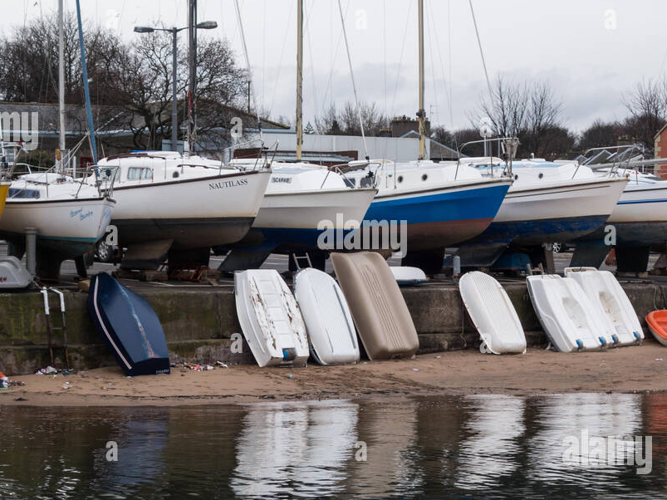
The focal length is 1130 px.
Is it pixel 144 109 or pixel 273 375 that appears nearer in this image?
pixel 273 375

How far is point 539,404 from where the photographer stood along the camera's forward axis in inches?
513

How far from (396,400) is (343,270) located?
4.48 m

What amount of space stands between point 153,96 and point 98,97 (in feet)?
8.66

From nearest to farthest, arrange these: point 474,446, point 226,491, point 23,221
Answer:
point 226,491, point 474,446, point 23,221

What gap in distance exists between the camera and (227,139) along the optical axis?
47.2 meters

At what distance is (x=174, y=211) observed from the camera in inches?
743

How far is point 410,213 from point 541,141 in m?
41.6

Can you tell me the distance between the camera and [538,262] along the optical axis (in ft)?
78.0

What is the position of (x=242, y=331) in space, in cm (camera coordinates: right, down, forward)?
(-129, 117, 1611)

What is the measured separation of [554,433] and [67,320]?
7248 mm

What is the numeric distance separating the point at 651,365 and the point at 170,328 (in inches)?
283

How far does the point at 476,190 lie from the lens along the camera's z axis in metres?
20.5

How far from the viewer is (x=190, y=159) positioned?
20.2 meters

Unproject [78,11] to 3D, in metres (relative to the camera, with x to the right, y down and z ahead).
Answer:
(-5.52, -5.17, 24.69)

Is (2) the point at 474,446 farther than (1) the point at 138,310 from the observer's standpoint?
No

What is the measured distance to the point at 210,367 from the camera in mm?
15657

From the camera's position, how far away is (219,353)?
15986 mm

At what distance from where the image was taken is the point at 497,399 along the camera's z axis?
13.5m

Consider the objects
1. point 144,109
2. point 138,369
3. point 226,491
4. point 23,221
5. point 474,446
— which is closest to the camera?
point 226,491

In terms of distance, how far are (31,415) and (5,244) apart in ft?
67.4

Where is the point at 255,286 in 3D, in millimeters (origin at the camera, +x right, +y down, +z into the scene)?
(-1143, 530, 16527)

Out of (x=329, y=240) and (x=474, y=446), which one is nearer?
(x=474, y=446)
